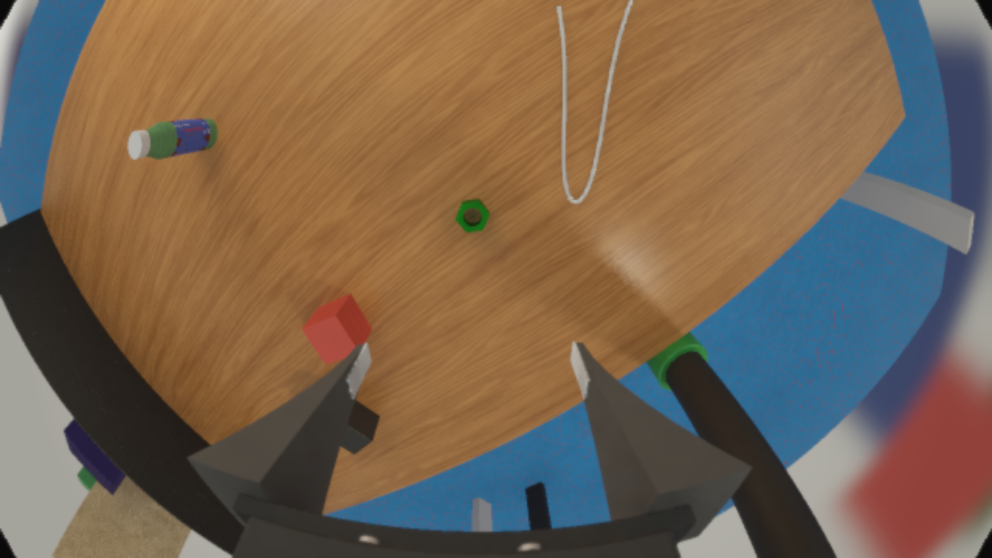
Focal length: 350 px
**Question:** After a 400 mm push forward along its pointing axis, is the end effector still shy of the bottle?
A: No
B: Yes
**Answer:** A

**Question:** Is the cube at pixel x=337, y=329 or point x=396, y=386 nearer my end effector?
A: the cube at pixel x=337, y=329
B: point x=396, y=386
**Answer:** A

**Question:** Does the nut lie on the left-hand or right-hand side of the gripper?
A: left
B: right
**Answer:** A

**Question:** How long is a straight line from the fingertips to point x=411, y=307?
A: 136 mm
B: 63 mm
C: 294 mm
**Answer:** C

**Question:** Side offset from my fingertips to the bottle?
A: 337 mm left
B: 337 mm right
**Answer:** A

